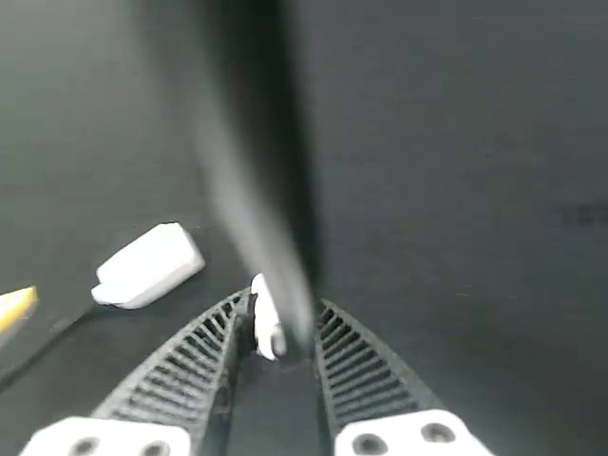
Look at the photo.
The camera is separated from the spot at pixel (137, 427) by 7 centimetres.
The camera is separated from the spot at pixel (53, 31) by 39 centimetres.
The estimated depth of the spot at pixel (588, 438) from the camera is 19 centimetres.
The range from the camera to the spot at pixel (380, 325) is 23 centimetres.
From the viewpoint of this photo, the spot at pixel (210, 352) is 10 centimetres away.
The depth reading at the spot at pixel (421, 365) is 21 centimetres.
